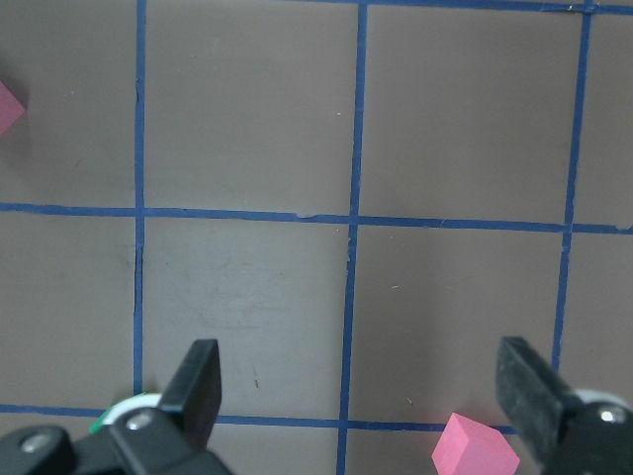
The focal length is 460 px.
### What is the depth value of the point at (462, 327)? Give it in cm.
about 52.3 centimeters

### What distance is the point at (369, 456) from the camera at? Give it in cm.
about 53.6 centimeters

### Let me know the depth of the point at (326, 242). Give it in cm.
about 51.6 centimeters

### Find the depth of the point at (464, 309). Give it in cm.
about 52.1 centimeters

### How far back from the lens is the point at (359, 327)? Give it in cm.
about 52.4 centimeters

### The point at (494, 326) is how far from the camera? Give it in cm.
about 52.3 centimeters

